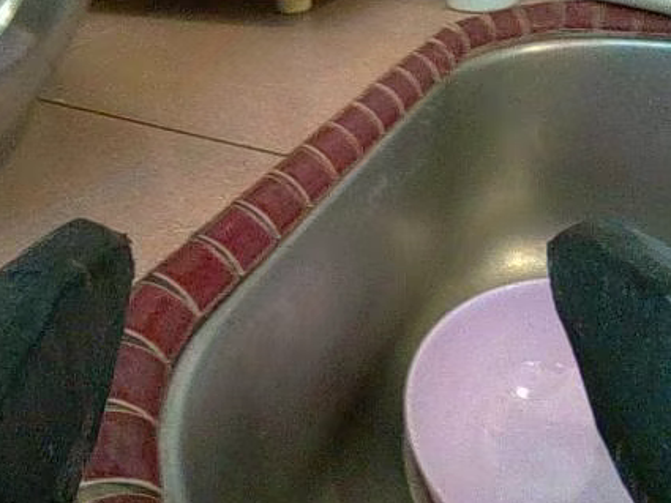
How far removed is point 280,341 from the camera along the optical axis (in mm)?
202

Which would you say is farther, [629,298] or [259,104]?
[259,104]

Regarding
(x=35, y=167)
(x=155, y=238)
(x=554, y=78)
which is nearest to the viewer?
(x=155, y=238)

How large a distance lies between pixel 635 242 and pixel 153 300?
0.117 m

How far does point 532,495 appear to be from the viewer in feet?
0.855

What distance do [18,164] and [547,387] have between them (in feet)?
0.793

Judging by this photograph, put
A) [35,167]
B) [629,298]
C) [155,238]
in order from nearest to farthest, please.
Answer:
[629,298]
[155,238]
[35,167]

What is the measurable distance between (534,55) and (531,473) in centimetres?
19.0

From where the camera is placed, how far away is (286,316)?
0.671 feet

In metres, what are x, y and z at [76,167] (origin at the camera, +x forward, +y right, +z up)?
(0.224, -0.095, 0.031)

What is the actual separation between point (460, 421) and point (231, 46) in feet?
0.674

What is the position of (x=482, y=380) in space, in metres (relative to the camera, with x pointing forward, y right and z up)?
(0.293, 0.065, -0.057)

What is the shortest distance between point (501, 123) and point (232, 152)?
147 mm

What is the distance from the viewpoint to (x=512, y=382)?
11.69 inches

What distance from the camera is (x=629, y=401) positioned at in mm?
83

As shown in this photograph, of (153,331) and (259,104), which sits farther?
(259,104)

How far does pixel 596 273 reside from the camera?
9.0 centimetres

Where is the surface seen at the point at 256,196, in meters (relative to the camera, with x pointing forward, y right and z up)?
(0.202, -0.026, 0.018)

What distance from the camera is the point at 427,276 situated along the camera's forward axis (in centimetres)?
30.5

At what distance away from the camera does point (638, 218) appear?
0.330 metres

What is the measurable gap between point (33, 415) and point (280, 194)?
5.79 inches

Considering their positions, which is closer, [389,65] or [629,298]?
[629,298]

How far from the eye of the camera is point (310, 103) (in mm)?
254
